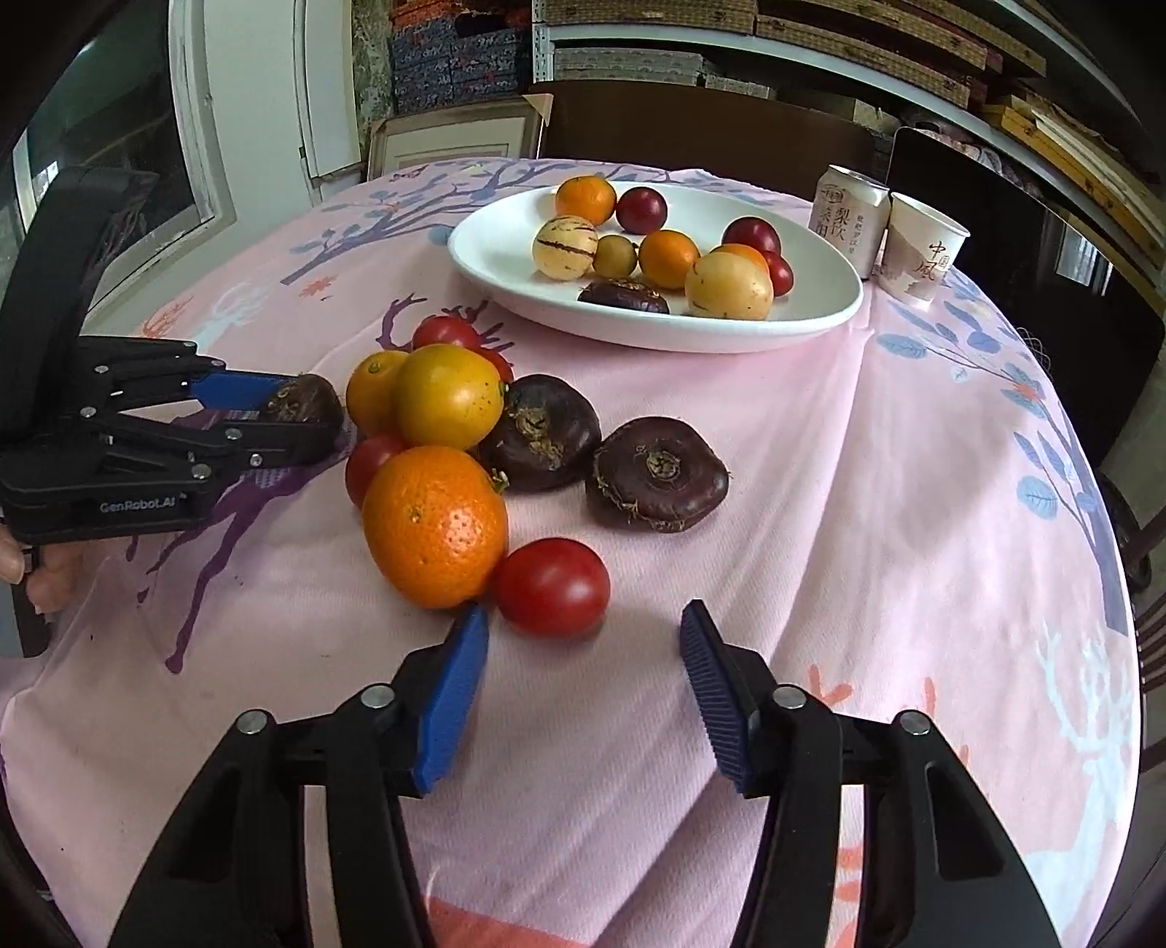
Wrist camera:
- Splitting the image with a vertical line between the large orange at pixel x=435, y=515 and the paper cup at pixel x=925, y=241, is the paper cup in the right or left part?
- right
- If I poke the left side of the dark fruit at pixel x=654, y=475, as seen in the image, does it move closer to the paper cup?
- yes
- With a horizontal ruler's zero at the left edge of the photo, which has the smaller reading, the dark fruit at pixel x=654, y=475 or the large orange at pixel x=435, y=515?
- the large orange
